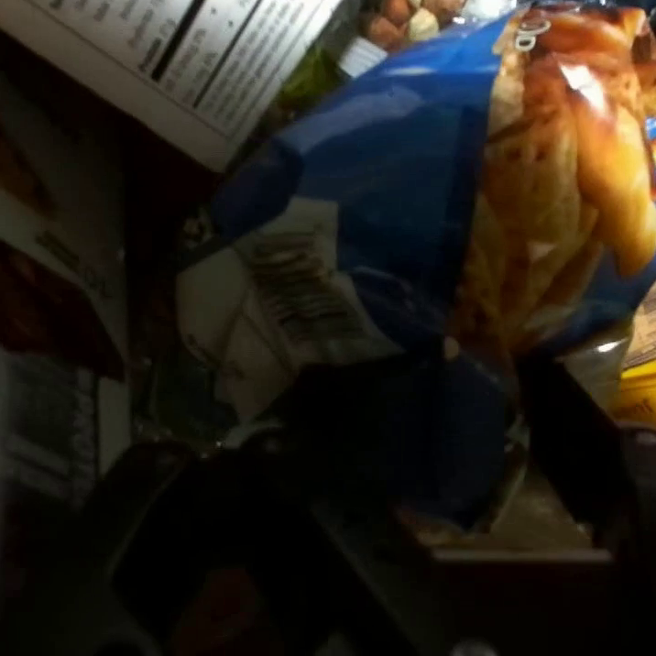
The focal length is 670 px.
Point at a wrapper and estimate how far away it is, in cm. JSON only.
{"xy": [442, 222], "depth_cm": 13.1}
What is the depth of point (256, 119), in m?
0.16
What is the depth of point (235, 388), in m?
0.14
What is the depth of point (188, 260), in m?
0.15
